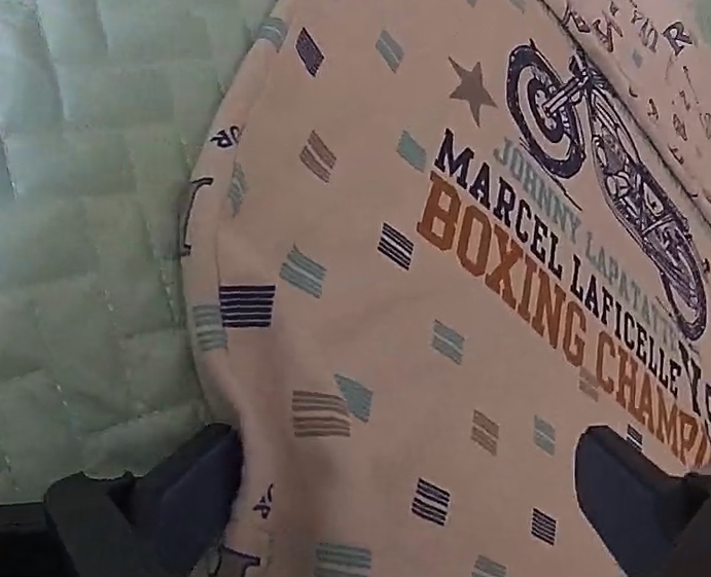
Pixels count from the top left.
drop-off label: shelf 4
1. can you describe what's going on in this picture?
a piece of light peach or cream printed fabric lies over a pale green quilted surface. the print has striped patches, lettering and a motorcycle. two dark gripper fingers show at the bottom of the view.
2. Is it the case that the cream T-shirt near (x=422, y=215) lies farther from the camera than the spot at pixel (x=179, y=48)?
Yes.
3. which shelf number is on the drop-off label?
the drop-off label says shelf 4.
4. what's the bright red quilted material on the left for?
it's pale green, not red
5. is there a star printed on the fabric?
yes, there is
